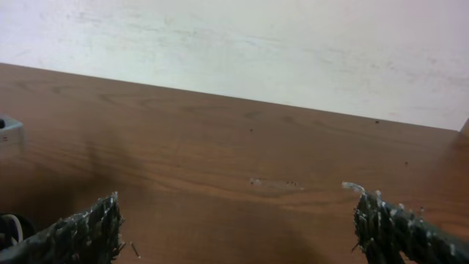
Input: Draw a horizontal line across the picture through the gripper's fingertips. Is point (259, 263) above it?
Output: No.
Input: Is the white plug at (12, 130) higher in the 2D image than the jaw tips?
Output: Yes.
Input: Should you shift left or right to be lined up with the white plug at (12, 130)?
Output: Going by the photo, left.
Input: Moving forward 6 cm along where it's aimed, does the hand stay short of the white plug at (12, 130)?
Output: Yes
